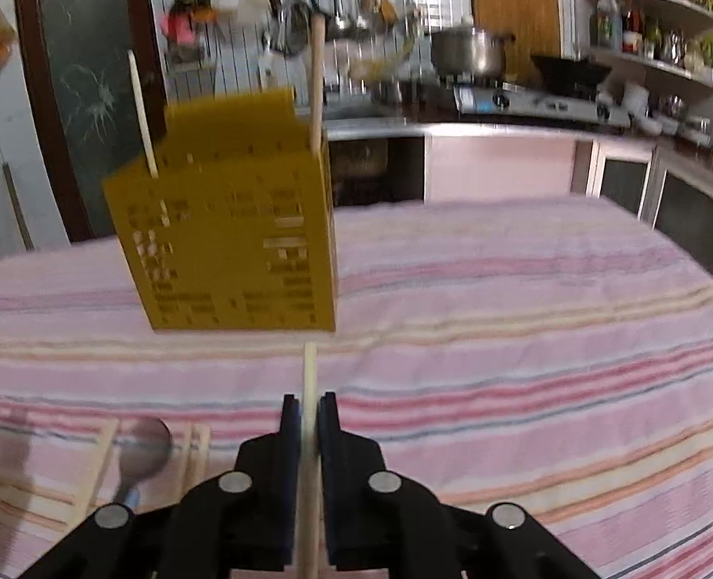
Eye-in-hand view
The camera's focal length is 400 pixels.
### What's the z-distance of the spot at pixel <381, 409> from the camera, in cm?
22.5

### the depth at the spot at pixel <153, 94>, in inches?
50.5

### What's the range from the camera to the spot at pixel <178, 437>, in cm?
20.7

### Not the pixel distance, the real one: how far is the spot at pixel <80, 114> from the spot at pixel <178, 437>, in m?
1.681

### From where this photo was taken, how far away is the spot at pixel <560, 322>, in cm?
28.4

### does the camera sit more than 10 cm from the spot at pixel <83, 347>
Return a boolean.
True

